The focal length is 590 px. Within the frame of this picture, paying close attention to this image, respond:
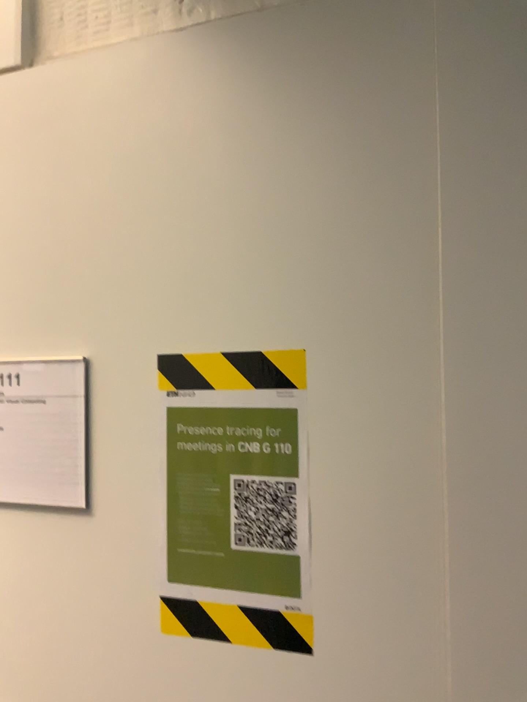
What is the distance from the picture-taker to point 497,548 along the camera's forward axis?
65 centimetres

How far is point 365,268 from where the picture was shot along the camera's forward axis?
2.31 ft

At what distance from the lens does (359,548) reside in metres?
0.70

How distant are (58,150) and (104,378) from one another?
0.34 meters

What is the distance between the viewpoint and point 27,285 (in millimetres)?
879

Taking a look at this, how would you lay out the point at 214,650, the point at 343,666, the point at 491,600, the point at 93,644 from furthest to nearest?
the point at 93,644 → the point at 214,650 → the point at 343,666 → the point at 491,600

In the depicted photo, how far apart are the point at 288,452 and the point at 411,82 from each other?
18.4 inches

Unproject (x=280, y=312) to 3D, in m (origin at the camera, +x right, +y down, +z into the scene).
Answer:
(0.02, -0.04, 0.74)

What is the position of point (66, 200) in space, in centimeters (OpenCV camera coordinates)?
(-29, -21, 86)

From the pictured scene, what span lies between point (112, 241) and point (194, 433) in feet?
0.97

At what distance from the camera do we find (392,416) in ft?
2.25

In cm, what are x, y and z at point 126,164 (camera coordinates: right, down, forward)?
(-19, -25, 82)

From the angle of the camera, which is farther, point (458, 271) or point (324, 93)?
point (324, 93)

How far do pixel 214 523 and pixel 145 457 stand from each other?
0.13 metres

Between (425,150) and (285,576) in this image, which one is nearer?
(425,150)

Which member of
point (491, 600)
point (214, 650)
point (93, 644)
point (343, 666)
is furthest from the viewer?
point (93, 644)

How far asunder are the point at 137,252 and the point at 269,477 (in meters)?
0.35

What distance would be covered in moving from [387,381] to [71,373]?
0.45 m

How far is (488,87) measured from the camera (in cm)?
66

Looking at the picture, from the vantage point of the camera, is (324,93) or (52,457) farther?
(52,457)

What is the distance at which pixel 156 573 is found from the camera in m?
0.79

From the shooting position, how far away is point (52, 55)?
91 cm

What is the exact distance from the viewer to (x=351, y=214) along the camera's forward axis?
712 millimetres
